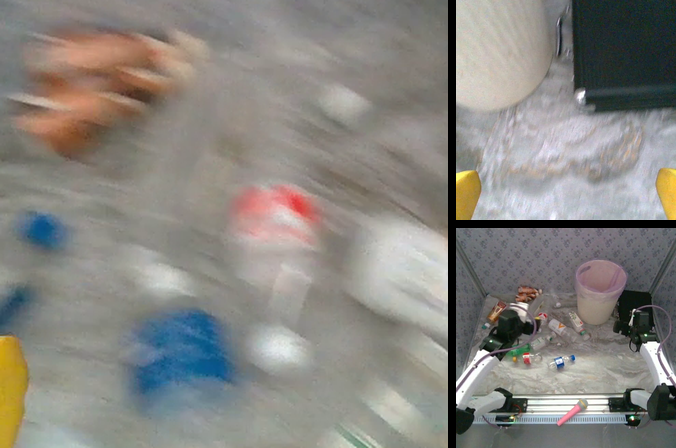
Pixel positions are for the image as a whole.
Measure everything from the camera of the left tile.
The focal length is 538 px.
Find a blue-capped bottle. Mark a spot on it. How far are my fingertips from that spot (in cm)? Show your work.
Where the fingertips would meet: pixel (281, 365), depth: about 9.3 cm
Blue-capped bottle: pixel (179, 351), depth: about 32.2 cm
Forward = object depth - fingertip depth = 32.2 - 9.3 = 22.9 cm
Right of the fingertips: about -5.8 cm
Down from the fingertips: about 7.8 cm
Distance = sqrt(forward^2 + right^2 + down^2) = sqrt(22.9^2 + (-5.8)^2 + 7.8^2) = 24.9 cm
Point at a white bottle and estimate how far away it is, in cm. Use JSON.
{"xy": [432, 279], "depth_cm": 33.8}
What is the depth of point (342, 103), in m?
0.523
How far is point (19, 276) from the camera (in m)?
0.419
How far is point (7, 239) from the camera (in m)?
0.446
